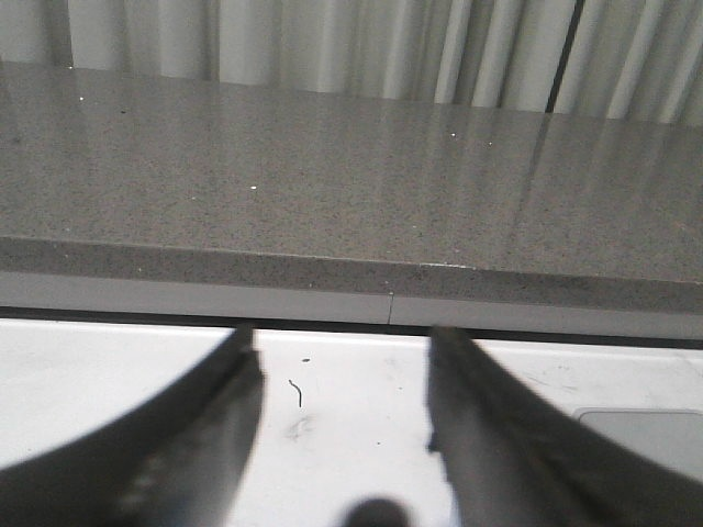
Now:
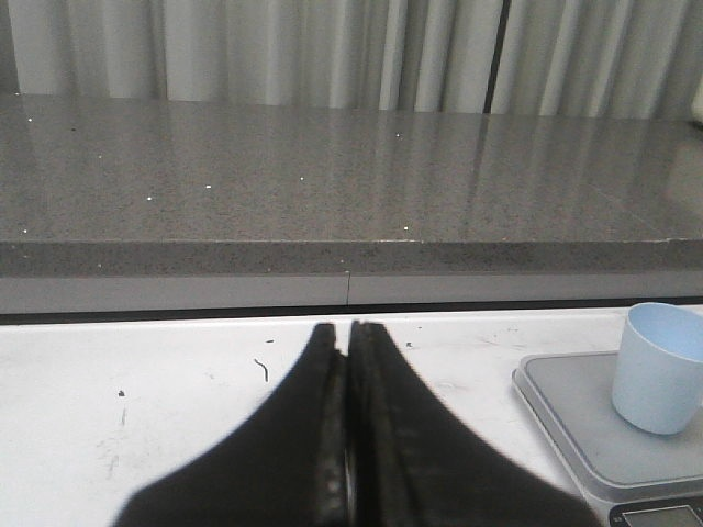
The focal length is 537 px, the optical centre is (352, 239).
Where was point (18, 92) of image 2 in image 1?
[71, 66]
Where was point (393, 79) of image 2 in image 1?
[452, 71]
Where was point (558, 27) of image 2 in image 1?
[636, 24]
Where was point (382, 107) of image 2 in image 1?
[438, 99]
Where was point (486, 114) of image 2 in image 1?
[548, 114]
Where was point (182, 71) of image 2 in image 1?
[235, 53]
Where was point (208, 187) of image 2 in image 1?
[253, 188]
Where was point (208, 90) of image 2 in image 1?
[259, 73]
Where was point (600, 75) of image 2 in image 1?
[677, 78]
